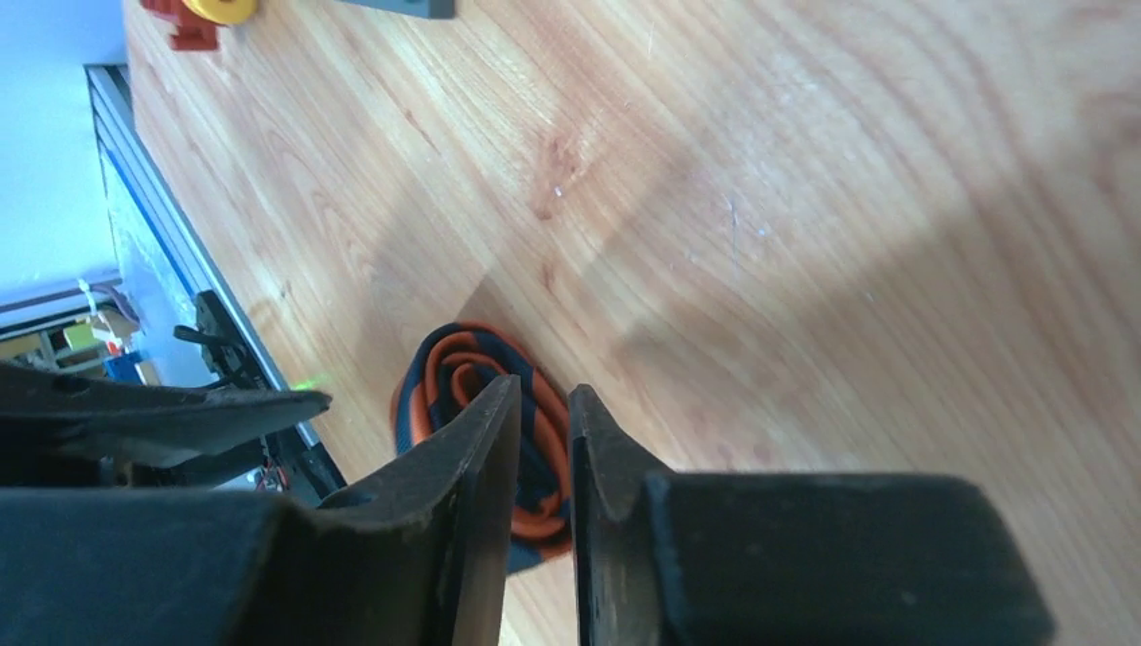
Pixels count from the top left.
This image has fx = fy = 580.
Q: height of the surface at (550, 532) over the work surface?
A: It's 2.9 cm up.
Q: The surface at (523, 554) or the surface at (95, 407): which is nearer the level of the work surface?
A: It's the surface at (523, 554).
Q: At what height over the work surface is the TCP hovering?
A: The tips are 2.8 cm up.
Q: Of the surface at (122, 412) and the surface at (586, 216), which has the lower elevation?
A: It's the surface at (586, 216).
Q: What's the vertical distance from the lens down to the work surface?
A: The camera is at 11.9 cm.
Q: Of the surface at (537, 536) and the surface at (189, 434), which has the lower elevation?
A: The surface at (537, 536) is lower.
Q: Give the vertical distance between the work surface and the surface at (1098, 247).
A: Its height is 0.0 cm.
